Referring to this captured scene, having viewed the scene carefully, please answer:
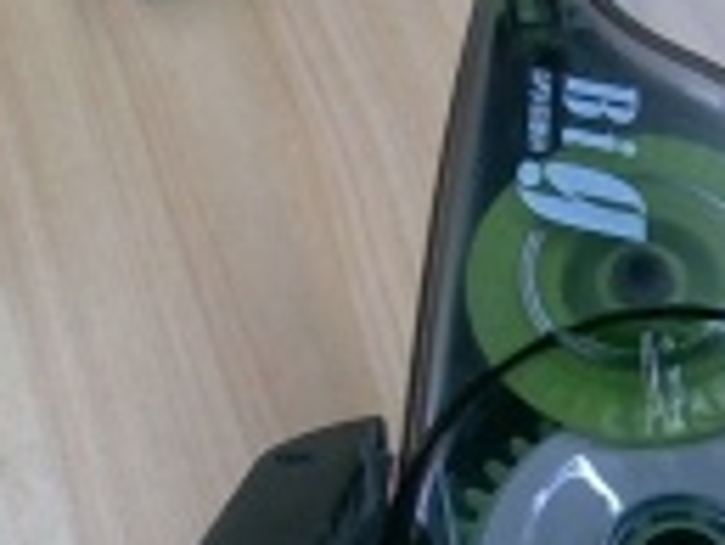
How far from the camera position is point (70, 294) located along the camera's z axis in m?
0.202

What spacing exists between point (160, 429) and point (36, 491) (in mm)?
19

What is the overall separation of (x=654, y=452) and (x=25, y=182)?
152 millimetres

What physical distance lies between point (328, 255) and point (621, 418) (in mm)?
117

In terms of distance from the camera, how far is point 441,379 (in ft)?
0.304

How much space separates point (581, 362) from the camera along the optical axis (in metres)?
0.088

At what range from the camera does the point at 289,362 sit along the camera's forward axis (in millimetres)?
191

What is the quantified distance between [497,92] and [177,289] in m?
0.110

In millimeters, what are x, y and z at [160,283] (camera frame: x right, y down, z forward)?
(-31, 2, 201)

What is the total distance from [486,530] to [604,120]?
0.034 metres

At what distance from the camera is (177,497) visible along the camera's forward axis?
0.594ft

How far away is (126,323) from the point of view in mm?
198

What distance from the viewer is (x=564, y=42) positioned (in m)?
0.099

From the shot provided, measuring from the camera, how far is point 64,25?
23.2 cm

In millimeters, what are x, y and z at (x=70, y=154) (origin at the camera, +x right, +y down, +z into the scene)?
(-47, -19, 217)

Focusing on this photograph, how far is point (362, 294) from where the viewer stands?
196 millimetres

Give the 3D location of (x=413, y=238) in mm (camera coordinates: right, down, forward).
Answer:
(9, -5, 201)
